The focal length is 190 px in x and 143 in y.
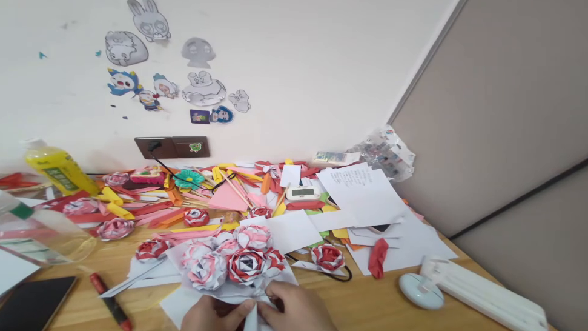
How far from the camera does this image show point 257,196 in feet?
1.60

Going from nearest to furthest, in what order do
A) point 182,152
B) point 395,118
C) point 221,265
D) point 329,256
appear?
point 221,265 → point 329,256 → point 182,152 → point 395,118

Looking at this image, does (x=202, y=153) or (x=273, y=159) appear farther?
(x=273, y=159)

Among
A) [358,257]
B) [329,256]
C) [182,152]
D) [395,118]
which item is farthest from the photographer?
[395,118]

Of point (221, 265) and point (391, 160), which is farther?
point (391, 160)

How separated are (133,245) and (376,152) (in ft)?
2.26

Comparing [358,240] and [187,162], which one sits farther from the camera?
[187,162]

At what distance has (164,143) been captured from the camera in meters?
0.46

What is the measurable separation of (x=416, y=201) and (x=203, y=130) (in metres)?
0.60

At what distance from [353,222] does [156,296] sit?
394 millimetres

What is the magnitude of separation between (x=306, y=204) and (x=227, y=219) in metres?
0.19

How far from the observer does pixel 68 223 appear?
299 mm

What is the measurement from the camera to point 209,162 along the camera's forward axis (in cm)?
55.2

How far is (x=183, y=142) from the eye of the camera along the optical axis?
0.47 metres

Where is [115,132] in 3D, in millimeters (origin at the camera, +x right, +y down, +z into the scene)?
(-422, -104, 411)

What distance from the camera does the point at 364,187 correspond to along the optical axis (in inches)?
21.00

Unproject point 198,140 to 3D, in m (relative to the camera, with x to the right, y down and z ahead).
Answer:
(-0.250, -0.088, 0.480)

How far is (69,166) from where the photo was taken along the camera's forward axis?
363 mm

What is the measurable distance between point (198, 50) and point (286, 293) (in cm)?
55.4

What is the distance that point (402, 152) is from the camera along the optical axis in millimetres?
551

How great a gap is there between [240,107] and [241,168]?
0.23 m

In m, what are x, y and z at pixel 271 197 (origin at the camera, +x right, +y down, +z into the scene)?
(-0.060, 0.109, 0.494)

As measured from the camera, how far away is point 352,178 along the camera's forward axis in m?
0.55
